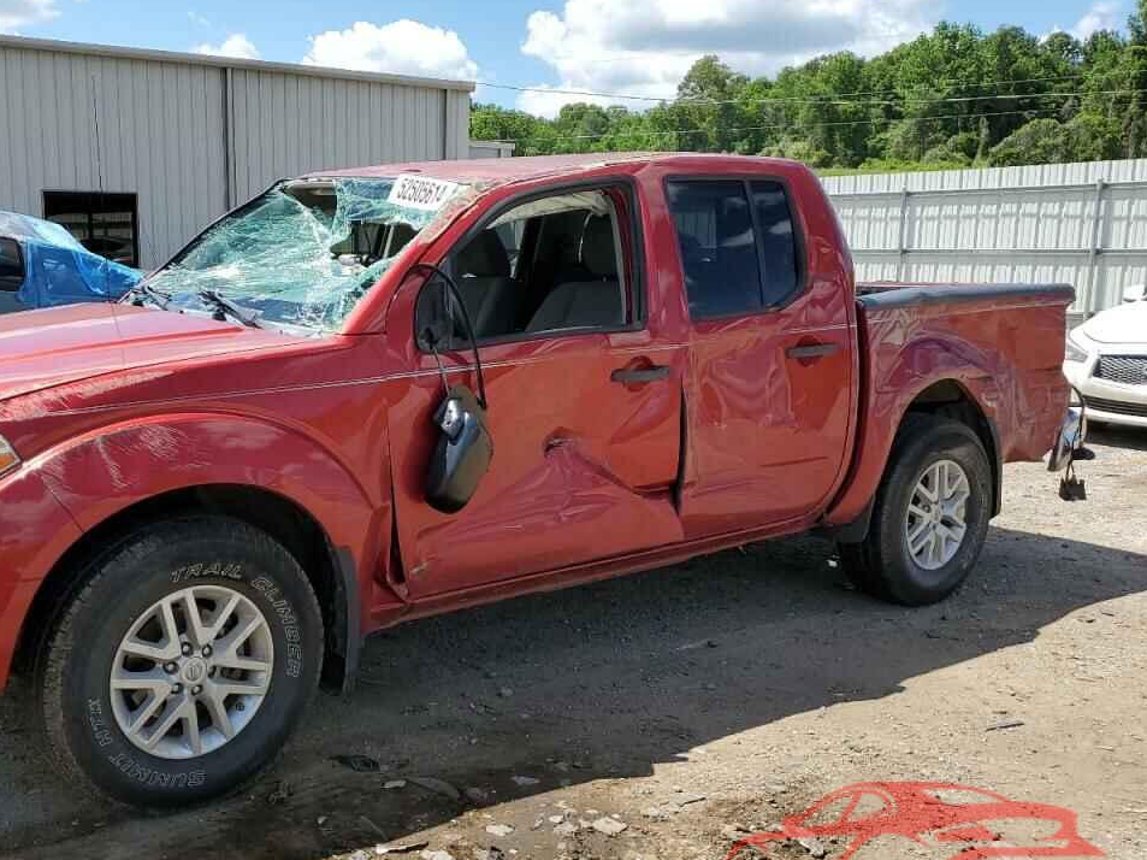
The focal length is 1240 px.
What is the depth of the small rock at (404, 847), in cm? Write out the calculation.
Endpoints: (374, 850), (427, 846)
Physical span: about 14.8 cm
Span in the image = sqrt((427 - 374)^2 + (850 - 846)^2) = 53 px
Distance from the camera = focal length * physical span / span in the image = 1240 * 14.8 / 53 = 346.3 cm
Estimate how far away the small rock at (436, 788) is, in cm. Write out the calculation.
Endpoints: (411, 779), (461, 798)
Physical span: about 16.6 cm
Span in the image = sqrt((461 - 411)^2 + (798 - 779)^2) = 53 px
Distance from the camera = focal length * physical span / span in the image = 1240 * 16.6 / 53 = 388.4 cm
